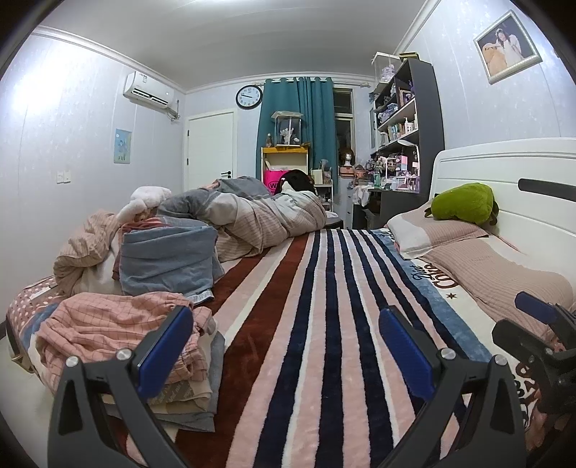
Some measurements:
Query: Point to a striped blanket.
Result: (x=324, y=324)
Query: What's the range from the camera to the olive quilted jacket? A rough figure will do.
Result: I can't tell, because I don't see any olive quilted jacket.
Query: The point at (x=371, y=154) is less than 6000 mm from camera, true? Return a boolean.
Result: true
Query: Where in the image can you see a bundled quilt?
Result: (x=259, y=220)
